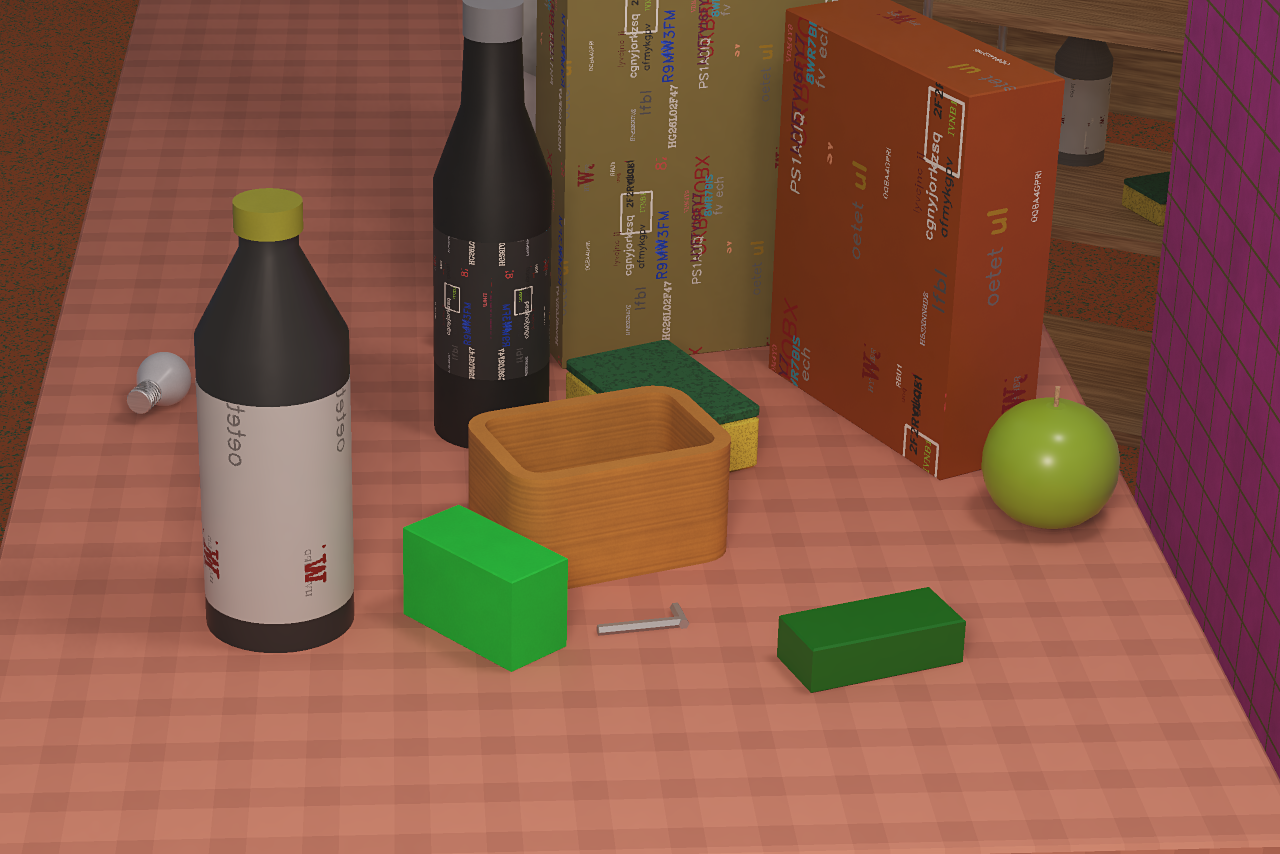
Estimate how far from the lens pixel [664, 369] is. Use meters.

Pixel [664, 369] is at a depth of 1.51 meters.

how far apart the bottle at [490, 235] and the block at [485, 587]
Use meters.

The straight-line distance between the bottle at [490, 235] and the block at [485, 587] is 0.23 meters.

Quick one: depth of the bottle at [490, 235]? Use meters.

The estimated depth of the bottle at [490, 235] from the camera is 1.45 meters.

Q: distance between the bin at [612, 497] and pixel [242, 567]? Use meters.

The bin at [612, 497] and pixel [242, 567] sit about 0.18 meters from each other.

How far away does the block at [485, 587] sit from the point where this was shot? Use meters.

The block at [485, 587] has a depth from the camera of 1.29 meters.

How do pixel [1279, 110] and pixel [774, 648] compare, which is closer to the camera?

From the camera's viewpoint, the closer of pixel [1279, 110] and pixel [774, 648] is pixel [774, 648].

